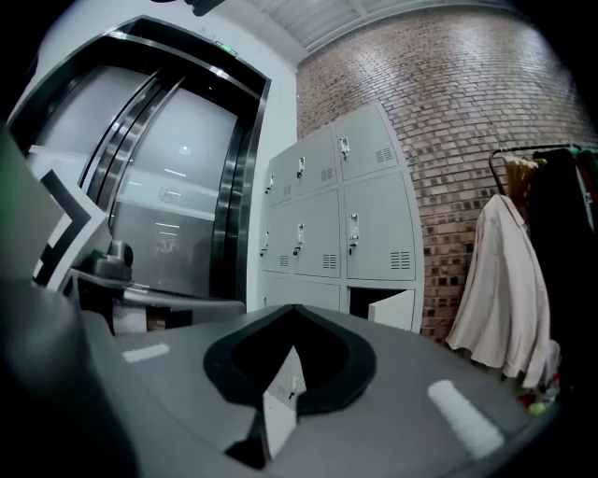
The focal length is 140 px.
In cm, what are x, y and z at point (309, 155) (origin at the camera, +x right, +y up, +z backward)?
(7.1, 49.9, -79.0)

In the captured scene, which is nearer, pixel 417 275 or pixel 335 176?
pixel 417 275

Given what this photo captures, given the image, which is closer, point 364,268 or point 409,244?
point 409,244

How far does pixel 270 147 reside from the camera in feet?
3.78

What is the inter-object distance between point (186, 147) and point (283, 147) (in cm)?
89.1

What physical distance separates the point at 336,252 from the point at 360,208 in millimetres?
213

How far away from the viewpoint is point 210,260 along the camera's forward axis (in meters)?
0.88

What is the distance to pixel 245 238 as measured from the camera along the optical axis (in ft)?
2.91

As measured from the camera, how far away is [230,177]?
3.452ft

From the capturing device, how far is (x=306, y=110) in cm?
150.7

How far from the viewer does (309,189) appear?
0.76 meters

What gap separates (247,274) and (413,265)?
2.885 feet

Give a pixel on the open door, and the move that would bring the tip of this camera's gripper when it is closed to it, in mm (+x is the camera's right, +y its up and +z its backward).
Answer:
[393,307], offset (277, -147, -223)

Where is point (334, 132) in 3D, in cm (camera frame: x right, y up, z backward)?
(20.8, 60.8, -69.4)

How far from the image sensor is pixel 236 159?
3.609ft

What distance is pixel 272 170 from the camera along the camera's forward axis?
102.3 centimetres

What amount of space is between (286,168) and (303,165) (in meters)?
0.15

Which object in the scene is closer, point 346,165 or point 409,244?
point 409,244
